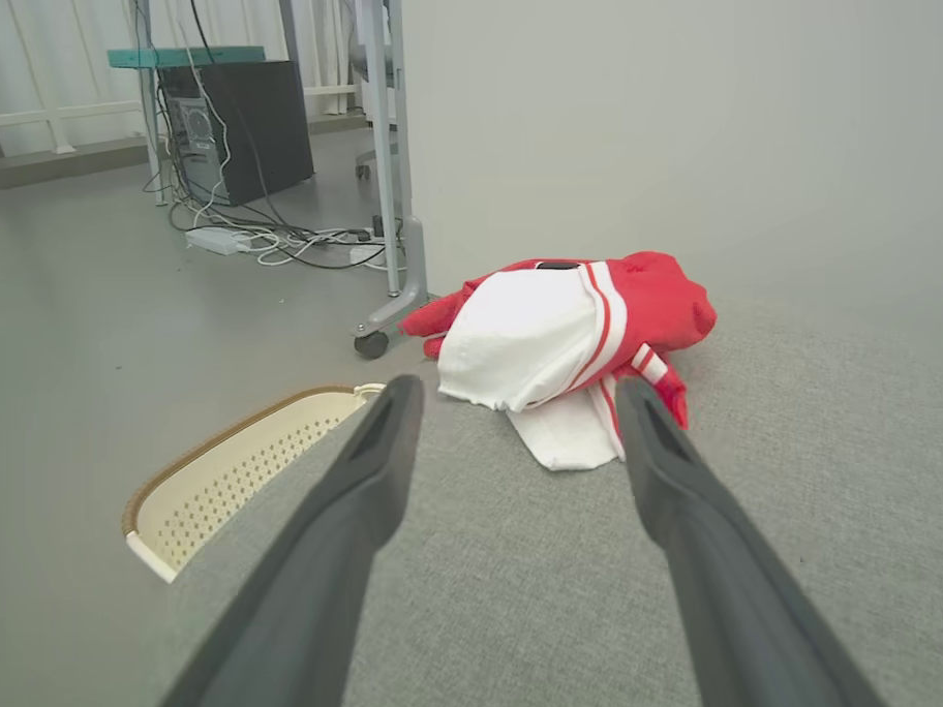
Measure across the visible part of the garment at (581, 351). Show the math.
True span ≈ 15.8 cm
Opposite edges: (474, 402), (705, 294)
Apparent span = √((705 - 474)² + (402 - 294)²) = 255 px
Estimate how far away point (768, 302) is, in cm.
47.2
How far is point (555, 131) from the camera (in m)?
0.833
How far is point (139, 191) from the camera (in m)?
1.936
